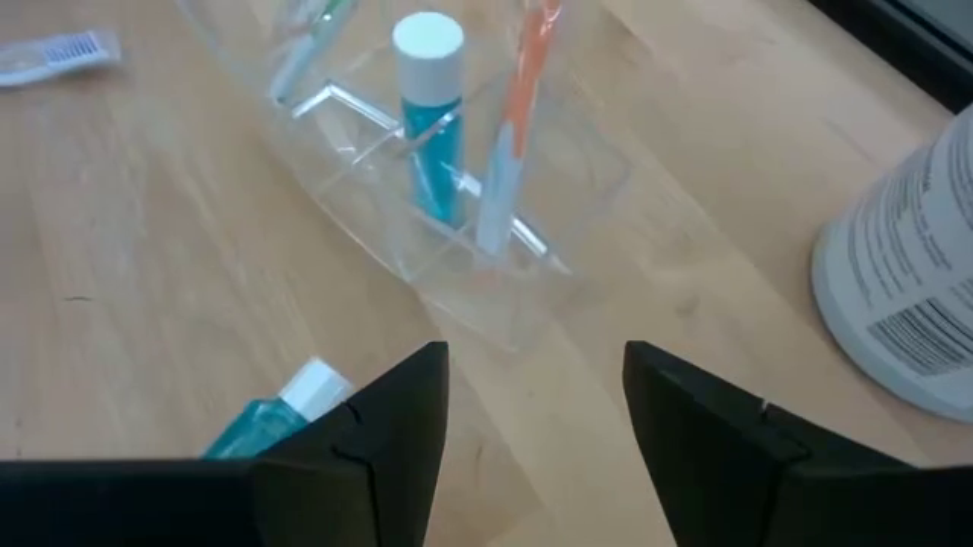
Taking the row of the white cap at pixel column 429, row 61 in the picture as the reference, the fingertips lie below it.
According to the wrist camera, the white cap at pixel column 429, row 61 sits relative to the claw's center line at 6.4 cm up.
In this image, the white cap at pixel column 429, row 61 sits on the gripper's left.
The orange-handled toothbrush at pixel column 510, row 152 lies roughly 8.8 cm from the fingertips.
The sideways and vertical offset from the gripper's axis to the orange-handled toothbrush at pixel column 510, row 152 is 0.3 cm left and 3.5 cm up.
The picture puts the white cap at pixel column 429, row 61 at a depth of 14.9 cm.
